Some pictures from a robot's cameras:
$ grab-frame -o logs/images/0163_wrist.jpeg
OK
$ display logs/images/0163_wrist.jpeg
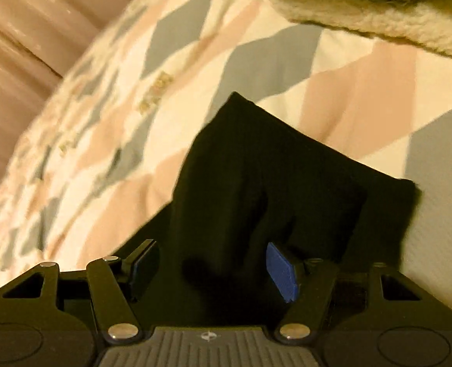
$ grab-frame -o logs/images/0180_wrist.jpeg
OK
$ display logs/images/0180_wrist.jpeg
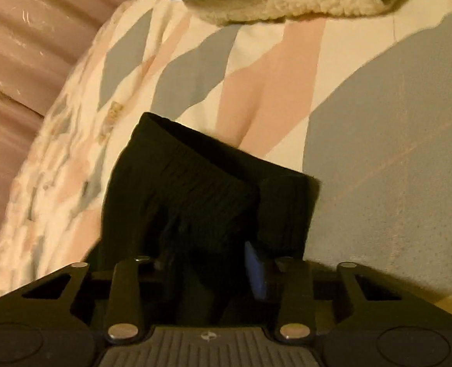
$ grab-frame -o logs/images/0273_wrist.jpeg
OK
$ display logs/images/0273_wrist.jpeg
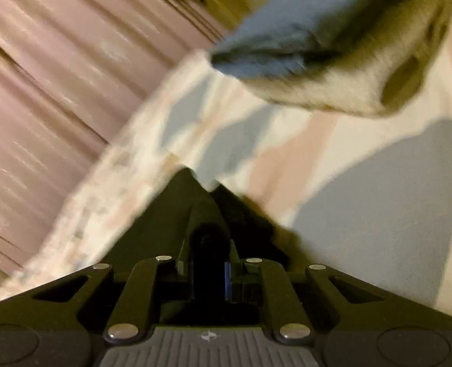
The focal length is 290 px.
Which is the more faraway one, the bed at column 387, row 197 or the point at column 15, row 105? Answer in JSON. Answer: {"result": "point at column 15, row 105"}
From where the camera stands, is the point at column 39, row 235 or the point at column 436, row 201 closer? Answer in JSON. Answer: {"result": "point at column 436, row 201"}
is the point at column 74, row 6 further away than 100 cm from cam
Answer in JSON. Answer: {"result": true}
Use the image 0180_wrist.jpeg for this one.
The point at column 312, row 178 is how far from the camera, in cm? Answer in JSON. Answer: {"result_cm": 14}
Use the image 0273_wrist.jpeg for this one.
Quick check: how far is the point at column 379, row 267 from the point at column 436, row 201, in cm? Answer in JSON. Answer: {"result_cm": 5}
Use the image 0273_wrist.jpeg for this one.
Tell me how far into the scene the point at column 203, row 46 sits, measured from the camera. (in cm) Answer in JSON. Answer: {"result_cm": 186}
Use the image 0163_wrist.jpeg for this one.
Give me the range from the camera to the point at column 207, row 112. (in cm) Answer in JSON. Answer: {"result_cm": 32}
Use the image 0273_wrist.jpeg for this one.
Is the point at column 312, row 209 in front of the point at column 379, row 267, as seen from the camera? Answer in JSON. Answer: {"result": false}
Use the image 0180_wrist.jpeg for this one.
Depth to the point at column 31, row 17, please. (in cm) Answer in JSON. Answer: {"result_cm": 125}
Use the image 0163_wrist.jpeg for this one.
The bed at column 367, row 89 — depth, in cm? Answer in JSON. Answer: {"result_cm": 22}
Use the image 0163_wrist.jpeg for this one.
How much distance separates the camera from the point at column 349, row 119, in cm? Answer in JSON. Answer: {"result_cm": 22}
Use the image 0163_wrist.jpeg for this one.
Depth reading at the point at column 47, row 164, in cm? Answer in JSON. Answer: {"result_cm": 67}
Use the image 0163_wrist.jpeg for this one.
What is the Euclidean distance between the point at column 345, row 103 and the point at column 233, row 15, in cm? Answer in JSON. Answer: {"result_cm": 30}
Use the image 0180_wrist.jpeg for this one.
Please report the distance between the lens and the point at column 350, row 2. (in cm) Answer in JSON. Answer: {"result_cm": 16}
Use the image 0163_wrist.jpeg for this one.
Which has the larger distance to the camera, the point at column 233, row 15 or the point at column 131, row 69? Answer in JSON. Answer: {"result": "point at column 131, row 69"}
